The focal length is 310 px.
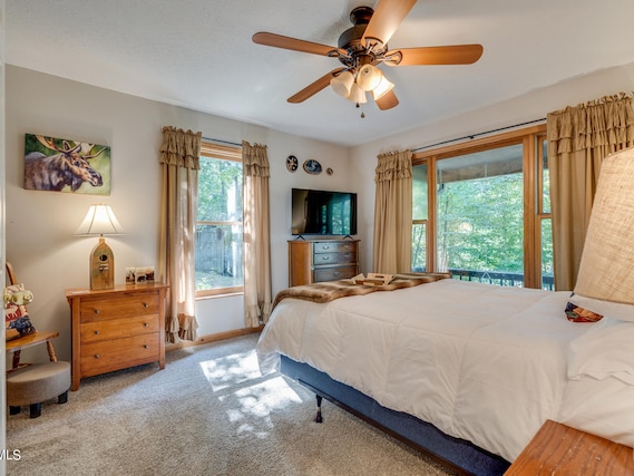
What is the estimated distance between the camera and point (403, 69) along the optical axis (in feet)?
8.58

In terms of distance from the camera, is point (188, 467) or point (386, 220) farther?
point (386, 220)

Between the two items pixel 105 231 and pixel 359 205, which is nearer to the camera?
pixel 105 231

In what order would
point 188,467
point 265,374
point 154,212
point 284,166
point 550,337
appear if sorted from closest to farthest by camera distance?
point 550,337
point 188,467
point 265,374
point 154,212
point 284,166

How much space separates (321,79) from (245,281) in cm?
248

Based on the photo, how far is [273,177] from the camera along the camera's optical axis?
162 inches

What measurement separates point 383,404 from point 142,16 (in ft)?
8.79

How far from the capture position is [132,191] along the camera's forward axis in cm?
310

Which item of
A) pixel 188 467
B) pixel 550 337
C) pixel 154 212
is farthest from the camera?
pixel 154 212

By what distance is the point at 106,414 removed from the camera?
211 cm

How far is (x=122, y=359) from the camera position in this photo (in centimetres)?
263

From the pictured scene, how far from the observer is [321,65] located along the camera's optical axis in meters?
2.55

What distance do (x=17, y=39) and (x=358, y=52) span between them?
7.91ft

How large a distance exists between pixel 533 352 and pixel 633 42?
260cm

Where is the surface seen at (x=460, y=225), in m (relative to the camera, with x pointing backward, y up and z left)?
(-3.71, 0.15, -1.72)

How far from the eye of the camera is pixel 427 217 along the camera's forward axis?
4.00 meters

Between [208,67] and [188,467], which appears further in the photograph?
[208,67]

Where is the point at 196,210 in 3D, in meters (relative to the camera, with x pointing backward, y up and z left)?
(-3.46, 0.31, 1.33)

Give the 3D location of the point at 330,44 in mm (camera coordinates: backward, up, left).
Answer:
(-2290, 1426, -98)

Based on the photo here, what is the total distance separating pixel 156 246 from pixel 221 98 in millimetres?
1659

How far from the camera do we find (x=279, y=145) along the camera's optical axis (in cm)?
417

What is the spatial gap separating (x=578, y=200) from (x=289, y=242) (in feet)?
10.2

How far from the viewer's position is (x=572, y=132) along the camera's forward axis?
2759mm
